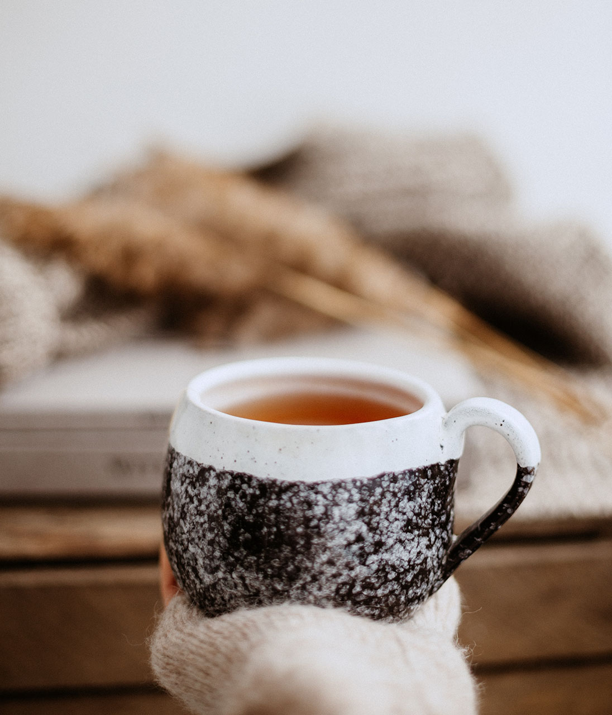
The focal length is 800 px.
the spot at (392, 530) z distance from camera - 243 millimeters
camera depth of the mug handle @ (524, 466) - 254 millimeters
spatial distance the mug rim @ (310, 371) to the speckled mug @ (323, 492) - 71 millimeters
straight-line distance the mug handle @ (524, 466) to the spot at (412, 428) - 39 millimeters
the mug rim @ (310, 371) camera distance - 300 millimeters
